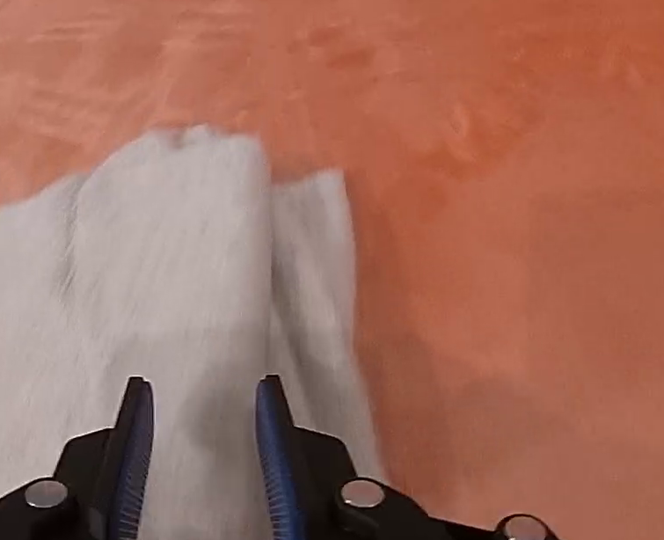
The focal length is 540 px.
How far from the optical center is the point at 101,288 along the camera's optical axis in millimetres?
175

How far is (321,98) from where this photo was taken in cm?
26.6

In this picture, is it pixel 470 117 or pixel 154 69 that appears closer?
pixel 470 117

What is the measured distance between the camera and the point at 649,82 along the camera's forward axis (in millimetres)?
210

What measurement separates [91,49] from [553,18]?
33.9cm

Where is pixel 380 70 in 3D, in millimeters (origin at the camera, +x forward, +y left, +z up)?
(263, -28, 99)

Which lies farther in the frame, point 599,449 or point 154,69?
point 154,69

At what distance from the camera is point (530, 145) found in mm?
216

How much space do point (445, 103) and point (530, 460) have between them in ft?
0.514

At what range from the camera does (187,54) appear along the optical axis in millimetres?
326

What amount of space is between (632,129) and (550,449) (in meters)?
0.135

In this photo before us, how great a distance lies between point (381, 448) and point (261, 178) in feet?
0.335

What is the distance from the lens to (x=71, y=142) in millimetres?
324

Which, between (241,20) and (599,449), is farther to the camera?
(241,20)

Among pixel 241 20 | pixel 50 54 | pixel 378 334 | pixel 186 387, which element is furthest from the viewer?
pixel 50 54

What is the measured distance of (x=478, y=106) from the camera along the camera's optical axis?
9.19 inches

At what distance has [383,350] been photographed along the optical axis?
0.642 feet

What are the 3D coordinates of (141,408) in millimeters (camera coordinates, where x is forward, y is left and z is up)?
(106, 39, -29)

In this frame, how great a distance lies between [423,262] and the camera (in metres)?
0.207

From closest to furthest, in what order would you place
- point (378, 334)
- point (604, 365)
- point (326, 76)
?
1. point (604, 365)
2. point (378, 334)
3. point (326, 76)

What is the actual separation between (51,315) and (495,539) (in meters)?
0.166

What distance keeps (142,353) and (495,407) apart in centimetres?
11.7

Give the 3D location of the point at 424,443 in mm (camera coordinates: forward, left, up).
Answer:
(176, -33, -58)
